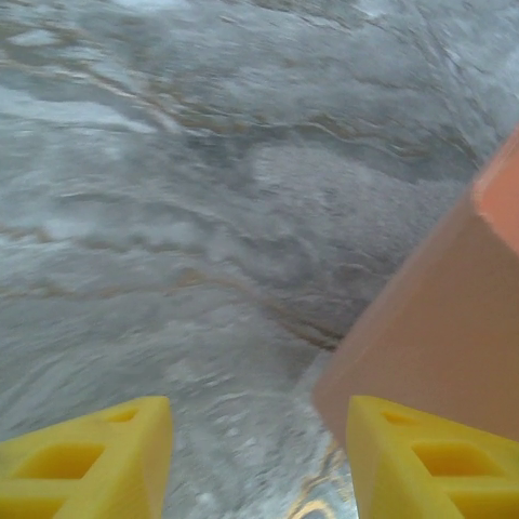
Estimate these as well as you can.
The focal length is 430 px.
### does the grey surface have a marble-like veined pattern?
yes, it does

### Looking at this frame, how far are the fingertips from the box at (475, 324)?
0.050 m.

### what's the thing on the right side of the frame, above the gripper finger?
It's a smooth brownish-orange block or box-like object, partly cut off by the frame edge.

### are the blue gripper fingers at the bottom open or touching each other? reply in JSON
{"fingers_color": "yellow, not blue", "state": "open, with a gap between them"}

